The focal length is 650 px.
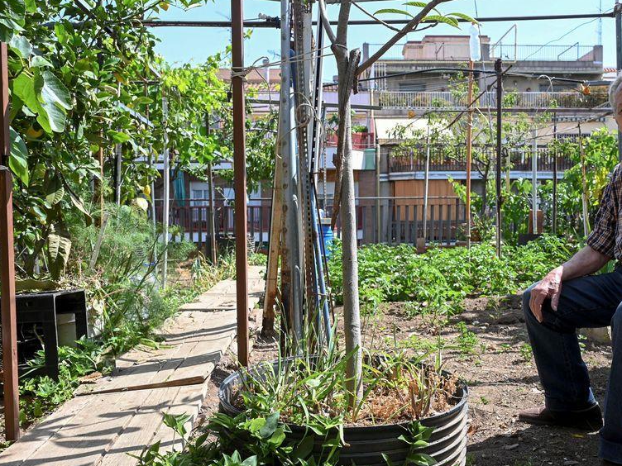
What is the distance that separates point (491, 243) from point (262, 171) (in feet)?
12.7

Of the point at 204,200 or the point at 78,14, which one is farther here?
the point at 204,200

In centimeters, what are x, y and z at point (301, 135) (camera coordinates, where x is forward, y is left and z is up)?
(246, 3, 37)

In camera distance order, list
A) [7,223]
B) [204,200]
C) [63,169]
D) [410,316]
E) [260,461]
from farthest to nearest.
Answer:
[204,200], [410,316], [63,169], [7,223], [260,461]

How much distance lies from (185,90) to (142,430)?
4124mm

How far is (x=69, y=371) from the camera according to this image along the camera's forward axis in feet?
10.2

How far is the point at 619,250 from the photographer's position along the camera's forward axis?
2.21m

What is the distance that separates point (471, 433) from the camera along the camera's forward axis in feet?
7.91

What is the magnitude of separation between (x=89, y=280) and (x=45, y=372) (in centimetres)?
78

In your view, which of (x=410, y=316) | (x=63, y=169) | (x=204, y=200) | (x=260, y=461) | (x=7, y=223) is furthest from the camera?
(x=204, y=200)

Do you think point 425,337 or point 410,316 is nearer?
point 425,337

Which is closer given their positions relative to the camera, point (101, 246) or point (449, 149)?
point (101, 246)

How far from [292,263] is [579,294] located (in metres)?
1.14

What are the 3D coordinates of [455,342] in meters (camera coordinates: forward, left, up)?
(3.81, -0.86, -0.65)

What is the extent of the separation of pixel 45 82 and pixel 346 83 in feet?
4.35

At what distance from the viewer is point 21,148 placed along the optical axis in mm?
2336

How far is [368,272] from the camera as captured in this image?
5.88 meters

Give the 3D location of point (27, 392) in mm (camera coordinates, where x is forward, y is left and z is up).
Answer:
(2897, 1194, -678)

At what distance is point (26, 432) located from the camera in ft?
7.91

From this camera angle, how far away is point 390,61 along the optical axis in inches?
966

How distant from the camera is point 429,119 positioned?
47.0 feet

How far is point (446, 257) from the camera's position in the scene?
21.0 feet

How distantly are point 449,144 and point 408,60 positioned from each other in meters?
10.4
